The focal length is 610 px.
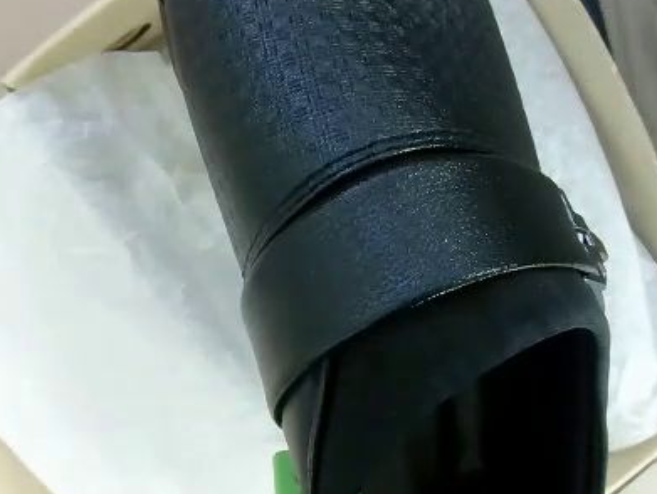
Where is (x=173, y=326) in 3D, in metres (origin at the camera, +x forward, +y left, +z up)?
(0.234, 0.061, -0.031)

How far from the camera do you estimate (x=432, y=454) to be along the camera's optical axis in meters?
0.12

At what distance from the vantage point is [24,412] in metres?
0.30

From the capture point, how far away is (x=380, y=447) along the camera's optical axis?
3.71 inches

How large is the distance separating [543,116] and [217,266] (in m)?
0.16

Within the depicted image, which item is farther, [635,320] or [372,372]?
[635,320]

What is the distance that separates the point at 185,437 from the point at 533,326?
8.19 inches

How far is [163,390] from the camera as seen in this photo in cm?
24.8

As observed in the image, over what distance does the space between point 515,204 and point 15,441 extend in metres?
0.34

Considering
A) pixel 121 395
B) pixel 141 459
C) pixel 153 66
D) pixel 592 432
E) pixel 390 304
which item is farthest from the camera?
pixel 141 459

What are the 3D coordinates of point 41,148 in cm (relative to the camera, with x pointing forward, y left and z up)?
(20.3, 10.3, 3.7)

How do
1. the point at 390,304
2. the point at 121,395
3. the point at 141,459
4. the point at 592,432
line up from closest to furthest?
the point at 390,304 < the point at 592,432 < the point at 121,395 < the point at 141,459

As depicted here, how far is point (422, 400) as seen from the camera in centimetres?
9.2

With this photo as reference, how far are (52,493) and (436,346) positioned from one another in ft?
1.16

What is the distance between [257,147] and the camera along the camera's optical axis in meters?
0.11

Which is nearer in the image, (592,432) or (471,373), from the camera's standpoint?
(471,373)

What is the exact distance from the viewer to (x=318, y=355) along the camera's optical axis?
3.70 inches

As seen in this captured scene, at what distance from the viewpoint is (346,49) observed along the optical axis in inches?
4.04

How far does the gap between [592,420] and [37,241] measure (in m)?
0.20

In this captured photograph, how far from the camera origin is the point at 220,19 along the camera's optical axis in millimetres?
109

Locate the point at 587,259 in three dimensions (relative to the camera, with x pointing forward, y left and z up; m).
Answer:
(0.103, -0.047, -0.002)

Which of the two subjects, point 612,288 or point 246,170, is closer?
point 246,170

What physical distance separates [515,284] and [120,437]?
0.25m
